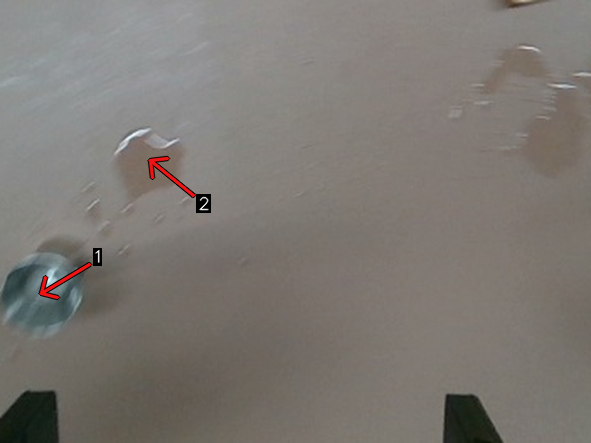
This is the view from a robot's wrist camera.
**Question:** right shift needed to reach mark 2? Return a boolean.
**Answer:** false

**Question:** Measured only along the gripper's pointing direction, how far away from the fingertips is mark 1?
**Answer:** It's 13 in.

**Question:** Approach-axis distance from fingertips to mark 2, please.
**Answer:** About 15 in along the axis.

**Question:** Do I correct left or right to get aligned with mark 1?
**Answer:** Looks like left.

